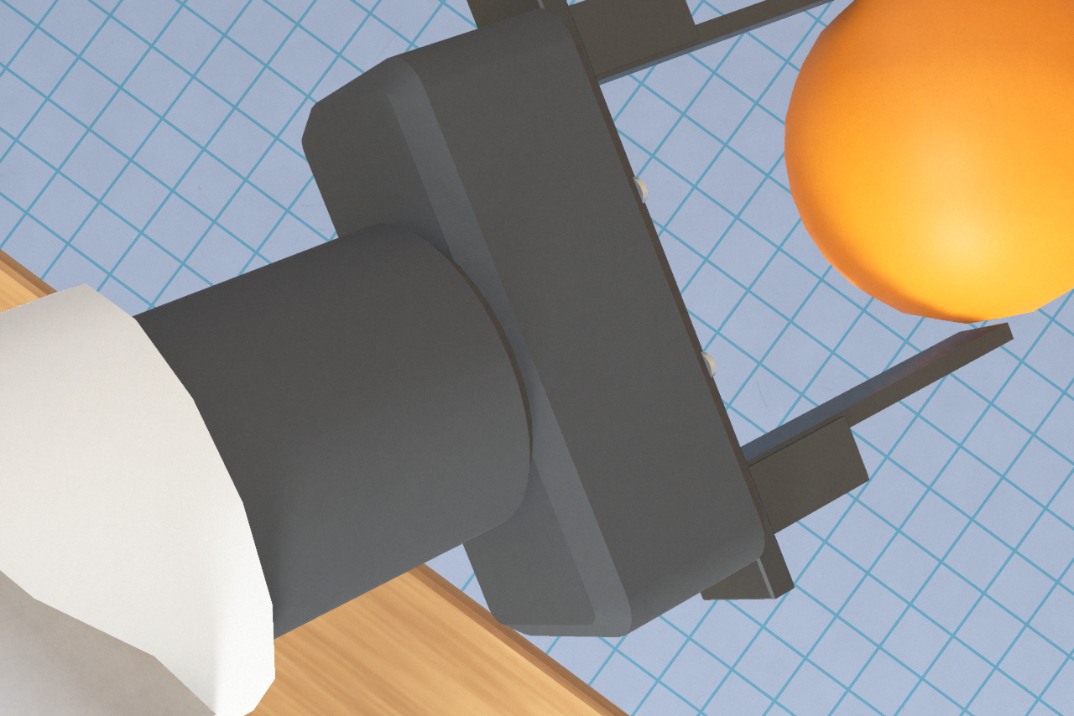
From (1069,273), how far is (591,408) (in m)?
0.118

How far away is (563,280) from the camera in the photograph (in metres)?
0.302

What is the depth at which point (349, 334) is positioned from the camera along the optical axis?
10.96 inches

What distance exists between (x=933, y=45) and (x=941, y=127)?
1.7cm

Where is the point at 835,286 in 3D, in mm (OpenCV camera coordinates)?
(244, -59, 1451)

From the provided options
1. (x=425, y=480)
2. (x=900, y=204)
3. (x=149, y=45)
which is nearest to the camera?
(x=425, y=480)

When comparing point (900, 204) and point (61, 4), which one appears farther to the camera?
point (61, 4)

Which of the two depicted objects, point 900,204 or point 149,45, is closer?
point 900,204

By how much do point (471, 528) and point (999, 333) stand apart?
0.137 meters

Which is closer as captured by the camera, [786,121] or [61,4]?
[786,121]

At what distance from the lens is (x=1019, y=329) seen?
1.450 m

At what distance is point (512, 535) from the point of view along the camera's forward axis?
31.6cm

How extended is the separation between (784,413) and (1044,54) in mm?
1112

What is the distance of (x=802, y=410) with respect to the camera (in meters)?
1.448

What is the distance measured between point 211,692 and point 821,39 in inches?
7.68

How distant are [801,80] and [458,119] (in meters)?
0.105

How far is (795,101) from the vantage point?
1.225ft

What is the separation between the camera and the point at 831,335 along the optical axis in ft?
4.757

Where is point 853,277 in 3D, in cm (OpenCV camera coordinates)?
(6.7, -1.7, 37.5)

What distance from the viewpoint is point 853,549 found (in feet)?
4.735

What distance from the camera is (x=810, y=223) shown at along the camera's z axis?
1.233 feet

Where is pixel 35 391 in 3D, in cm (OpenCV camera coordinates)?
(-7.0, 0.5, 24.9)

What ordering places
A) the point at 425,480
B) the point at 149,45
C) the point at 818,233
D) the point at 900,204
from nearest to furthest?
the point at 425,480, the point at 900,204, the point at 818,233, the point at 149,45
